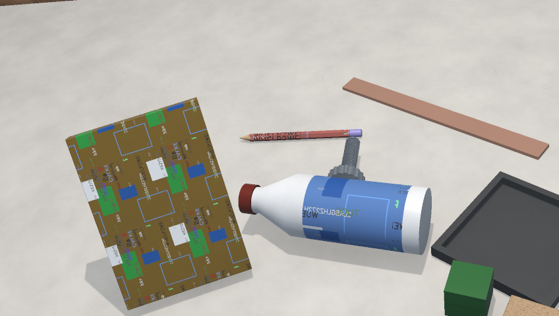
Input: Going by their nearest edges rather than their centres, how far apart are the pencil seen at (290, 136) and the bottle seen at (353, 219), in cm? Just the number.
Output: 10
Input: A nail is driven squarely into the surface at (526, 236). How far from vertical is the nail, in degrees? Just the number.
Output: 0
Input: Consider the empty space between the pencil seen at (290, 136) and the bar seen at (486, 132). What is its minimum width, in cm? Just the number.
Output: 6
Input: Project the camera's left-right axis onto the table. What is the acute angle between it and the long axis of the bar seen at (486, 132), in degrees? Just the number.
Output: 42
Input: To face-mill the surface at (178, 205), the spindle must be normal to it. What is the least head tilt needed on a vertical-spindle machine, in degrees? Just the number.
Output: 61
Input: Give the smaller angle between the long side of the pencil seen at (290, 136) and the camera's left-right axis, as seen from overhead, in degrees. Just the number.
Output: 9
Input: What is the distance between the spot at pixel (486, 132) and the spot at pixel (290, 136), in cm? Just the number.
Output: 22
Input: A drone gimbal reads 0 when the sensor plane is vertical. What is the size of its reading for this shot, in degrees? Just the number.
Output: 40
